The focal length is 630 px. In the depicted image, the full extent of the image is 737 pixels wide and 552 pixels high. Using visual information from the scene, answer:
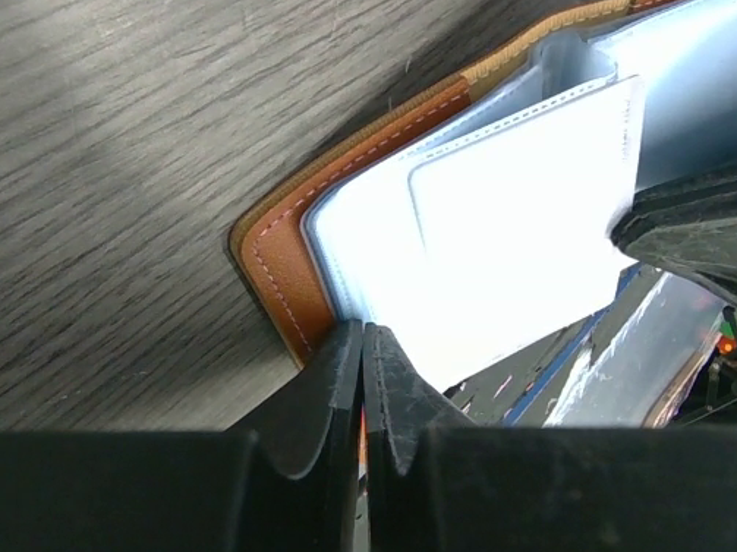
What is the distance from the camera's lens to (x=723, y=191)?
0.154m

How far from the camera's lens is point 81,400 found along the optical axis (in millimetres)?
105

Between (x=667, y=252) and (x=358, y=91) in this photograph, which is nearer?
(x=358, y=91)

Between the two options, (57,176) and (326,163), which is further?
(326,163)

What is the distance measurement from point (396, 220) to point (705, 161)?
0.319ft

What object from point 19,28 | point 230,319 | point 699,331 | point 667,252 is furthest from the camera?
point 699,331

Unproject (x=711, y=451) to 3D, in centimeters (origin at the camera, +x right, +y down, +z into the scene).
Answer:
(1.8, 0.9, 3.4)

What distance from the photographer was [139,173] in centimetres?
9.4

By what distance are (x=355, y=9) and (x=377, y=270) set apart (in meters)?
0.051

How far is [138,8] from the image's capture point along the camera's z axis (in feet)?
0.272

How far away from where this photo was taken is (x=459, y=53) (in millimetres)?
141

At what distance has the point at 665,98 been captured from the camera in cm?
14.6

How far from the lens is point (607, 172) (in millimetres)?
145

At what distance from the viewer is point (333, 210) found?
0.117 metres

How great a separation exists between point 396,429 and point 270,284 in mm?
48

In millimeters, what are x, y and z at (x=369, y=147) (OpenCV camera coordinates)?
(0, -25, 120)

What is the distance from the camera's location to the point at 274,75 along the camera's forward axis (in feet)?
0.344

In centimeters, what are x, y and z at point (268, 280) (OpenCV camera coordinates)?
(-1.9, 0.1, 12.0)

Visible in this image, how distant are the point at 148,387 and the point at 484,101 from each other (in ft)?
0.276

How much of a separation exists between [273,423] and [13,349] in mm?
40

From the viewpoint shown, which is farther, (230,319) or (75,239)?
(230,319)

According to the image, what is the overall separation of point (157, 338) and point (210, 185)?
29 mm

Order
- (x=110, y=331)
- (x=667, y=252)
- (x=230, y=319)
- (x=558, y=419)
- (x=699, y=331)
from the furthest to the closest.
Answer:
(x=699, y=331)
(x=558, y=419)
(x=667, y=252)
(x=230, y=319)
(x=110, y=331)
